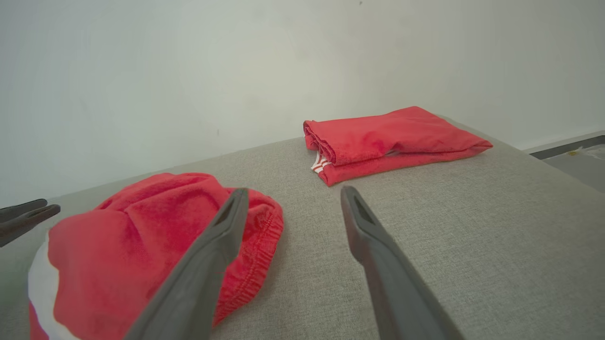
Input: How far does the spot at pixel x=534, y=253 lie from the point of view of this shot in millimetres? Tell me briefly.
Output: Its depth is about 169mm.
Input: Which is nearer to the camera, would you say: the spot at pixel x=289, y=119 or the spot at pixel x=273, y=307? Tell me briefly.
Output: Closer: the spot at pixel x=273, y=307
Input: What's the straight distance from the spot at pixel x=534, y=253 over to the spot at pixel x=273, y=307 in millimetres? Tell me briefly.
Output: Just about 203mm.
Input: Of the two, the spot at pixel x=485, y=302 and the spot at pixel x=351, y=31, which one is farther back? Tell me briefly.
Output: The spot at pixel x=351, y=31 lies farther out.
